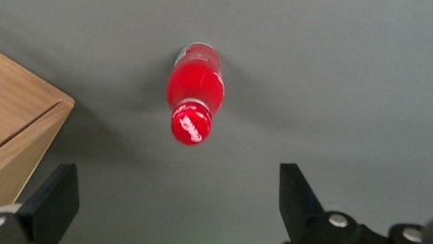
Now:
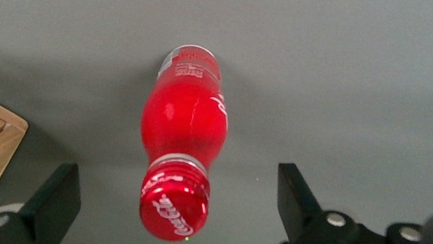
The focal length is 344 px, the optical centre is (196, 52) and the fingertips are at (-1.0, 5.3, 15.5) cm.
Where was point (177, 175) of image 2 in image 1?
[193, 106]
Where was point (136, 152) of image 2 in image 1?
[158, 125]
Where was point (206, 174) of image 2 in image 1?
[210, 112]
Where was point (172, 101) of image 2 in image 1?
[188, 73]
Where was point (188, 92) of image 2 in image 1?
[197, 68]
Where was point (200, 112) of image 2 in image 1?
[206, 79]
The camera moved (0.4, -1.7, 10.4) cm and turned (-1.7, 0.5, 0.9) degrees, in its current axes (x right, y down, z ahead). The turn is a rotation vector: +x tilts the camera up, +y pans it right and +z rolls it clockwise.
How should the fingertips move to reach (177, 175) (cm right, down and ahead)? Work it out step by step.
Same point in image 1: (193, 106)
Lens distortion: small
Without the rotation = (193, 106) rotated by (1.7, -0.5, -0.9) degrees = (191, 96)
Disparity in y = 96 - 175 = -79 px
Pixels from centre = 96 - 52 = 44 px
Depth = (focal length * move down - pixels from centre * move ahead) / disparity = (344 * (-1.7) - 44 * 10.4) / (-79) = (-584.8 - 457.6) / (-79) = -1042.4 / (-79) = 13.2 cm
Right of the camera = (x - centre x) * depth / focal length = (177 - 196) * 13.2 / 344 = -0.7 cm
Down from the camera = (y - centre y) * depth / focal length = (175 - 52) * 13.2 / 344 = 4.7 cm
Offset = (right, down, depth) - fingertips = (-0.7, 4.7, 13.2) - (-1.0, 5.3, 15.5) = (0.3, -0.6, -2.3) cm
Between the fingers? yes
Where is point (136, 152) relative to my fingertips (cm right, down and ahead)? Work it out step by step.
Same point in image 1: (158, 125)
Lens distortion: small
Without the rotation = (158, 125) rotated by (1.7, -0.5, -0.9) degrees = (156, 115)
Disparity in y = 115 - 152 = -37 px
Pixels from centre = 115 - 52 = 63 px
Depth = (focal length * move down - pixels from centre * move ahead) / disparity = (344 * (-1.7) - 63 * 10.4) / (-37) = (-584.8 - 655.2) / (-37) = -1240 / (-37) = 33.5 cm
Right of the camera = (x - centre x) * depth / focal length = (136 - 196) * 33.5 / 344 = -5.8 cm
Down from the camera = (y - centre y) * depth / focal length = (152 - 52) * 33.5 / 344 = 9.7 cm
Offset = (right, down, depth) - fingertips = (-5.8, 9.7, 33.5) - (-1.0, 5.3, 15.5) = (-4.8, 4.4, 18.0) cm
Between the fingers? no
